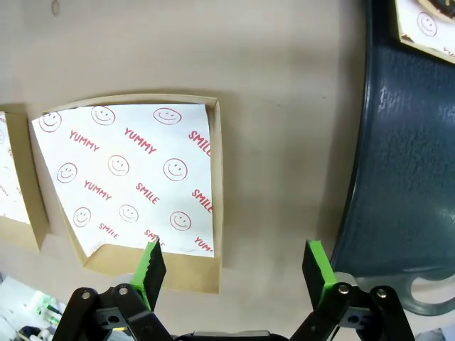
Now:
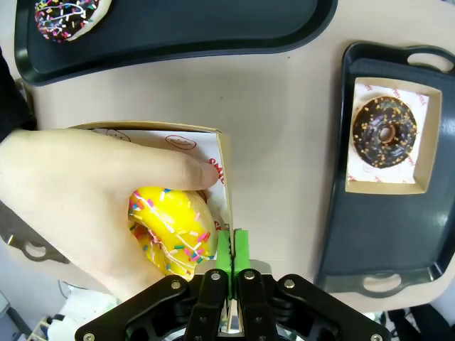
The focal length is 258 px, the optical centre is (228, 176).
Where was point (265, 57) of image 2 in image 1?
out of view
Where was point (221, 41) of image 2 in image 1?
out of view
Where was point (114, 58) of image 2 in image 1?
out of view
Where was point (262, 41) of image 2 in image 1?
out of view
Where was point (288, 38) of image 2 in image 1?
out of view
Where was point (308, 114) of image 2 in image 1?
out of view
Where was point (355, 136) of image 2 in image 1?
out of view
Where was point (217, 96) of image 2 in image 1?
out of view
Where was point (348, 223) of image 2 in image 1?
[399, 154]
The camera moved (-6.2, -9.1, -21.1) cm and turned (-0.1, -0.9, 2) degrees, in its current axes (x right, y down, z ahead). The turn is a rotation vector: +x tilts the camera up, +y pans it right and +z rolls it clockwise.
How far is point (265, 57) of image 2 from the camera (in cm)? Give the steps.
Same point in image 1: out of view, so can't triangulate
Depth ≈ 29.5 cm
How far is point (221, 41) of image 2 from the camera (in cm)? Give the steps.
Same point in image 1: out of view, so can't triangulate
Depth ≈ 29.3 cm
